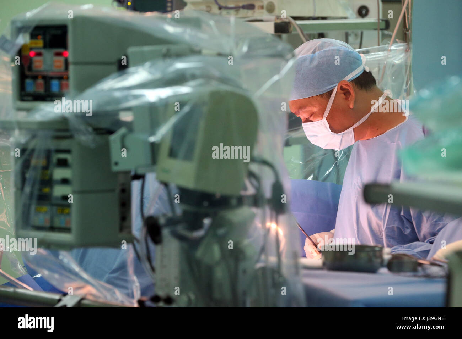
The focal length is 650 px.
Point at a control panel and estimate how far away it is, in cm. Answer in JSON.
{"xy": [47, 189], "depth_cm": 99.4}
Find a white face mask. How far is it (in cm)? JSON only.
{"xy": [327, 135], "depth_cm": 159.9}
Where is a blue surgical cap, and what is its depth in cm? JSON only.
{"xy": [324, 66], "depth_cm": 147.3}
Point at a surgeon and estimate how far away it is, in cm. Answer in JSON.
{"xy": [374, 149], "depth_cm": 160.6}
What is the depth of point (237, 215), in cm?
94.3
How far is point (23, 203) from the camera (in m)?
1.004
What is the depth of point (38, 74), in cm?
100.7
